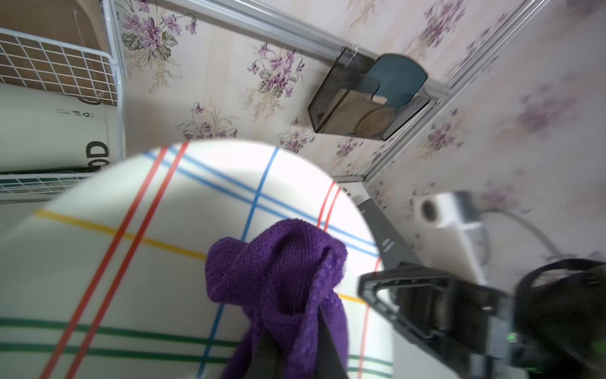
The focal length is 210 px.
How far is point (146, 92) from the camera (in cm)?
36.3
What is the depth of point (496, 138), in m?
0.61
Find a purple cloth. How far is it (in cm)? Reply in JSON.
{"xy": [295, 267], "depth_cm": 7.8}
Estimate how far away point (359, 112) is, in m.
0.47
